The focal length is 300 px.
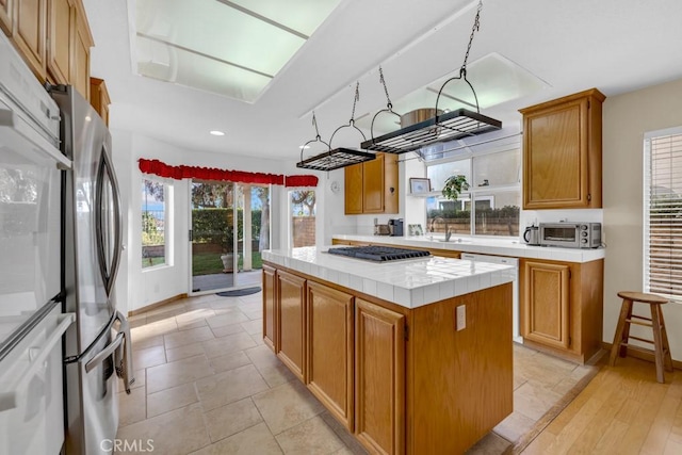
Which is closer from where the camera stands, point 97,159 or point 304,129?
point 97,159

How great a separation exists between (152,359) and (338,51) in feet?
9.67

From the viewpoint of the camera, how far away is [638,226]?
2.63 meters

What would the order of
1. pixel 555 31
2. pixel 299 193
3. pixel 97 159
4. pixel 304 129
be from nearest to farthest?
pixel 97 159 → pixel 555 31 → pixel 304 129 → pixel 299 193

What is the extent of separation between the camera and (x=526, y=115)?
3053 millimetres

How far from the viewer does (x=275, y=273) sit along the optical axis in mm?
2453

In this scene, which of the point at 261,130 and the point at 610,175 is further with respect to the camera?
the point at 261,130

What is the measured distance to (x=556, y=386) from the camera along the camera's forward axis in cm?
223

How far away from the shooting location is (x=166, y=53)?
2.19m

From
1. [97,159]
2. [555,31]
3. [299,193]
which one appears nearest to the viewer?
[97,159]

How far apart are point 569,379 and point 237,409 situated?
2.47 m

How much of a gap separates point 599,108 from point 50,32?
13.0 feet

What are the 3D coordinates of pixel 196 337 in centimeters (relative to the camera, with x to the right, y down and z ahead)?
(-152, 115, 316)

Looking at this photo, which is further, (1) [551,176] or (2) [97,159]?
(1) [551,176]

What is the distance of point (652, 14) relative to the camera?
5.52 feet

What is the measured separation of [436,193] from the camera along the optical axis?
14.8 feet

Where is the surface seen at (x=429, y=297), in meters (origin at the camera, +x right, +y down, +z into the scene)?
(0.38, 0.30, 1.29)

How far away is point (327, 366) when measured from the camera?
180cm

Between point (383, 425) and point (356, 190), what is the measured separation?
14.1ft

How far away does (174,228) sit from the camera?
15.1 feet

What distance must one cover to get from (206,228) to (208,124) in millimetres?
2039

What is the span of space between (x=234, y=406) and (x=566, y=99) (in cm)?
372

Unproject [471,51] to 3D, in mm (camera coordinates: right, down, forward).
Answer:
(911, -1227, 2098)
